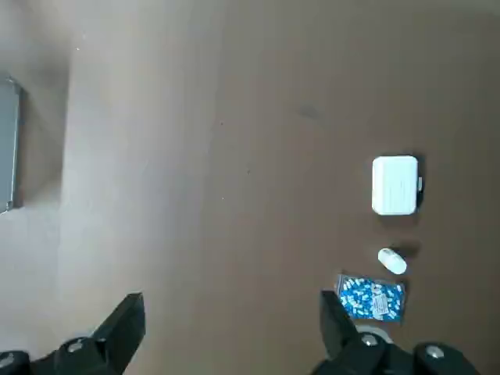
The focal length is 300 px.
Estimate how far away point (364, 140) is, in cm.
56.9
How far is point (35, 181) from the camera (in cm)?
58.9
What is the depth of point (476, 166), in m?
0.572
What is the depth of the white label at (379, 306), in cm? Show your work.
Actual span ≈ 4.1 cm
Opposite edges: (378, 295), (381, 315)
Span in the image = sqrt((381 - 378)^2 + (315 - 295)^2) = 20 px
Depth = focal length * actual span / span in the image = 300 * 4.1 / 20 = 61.5 cm
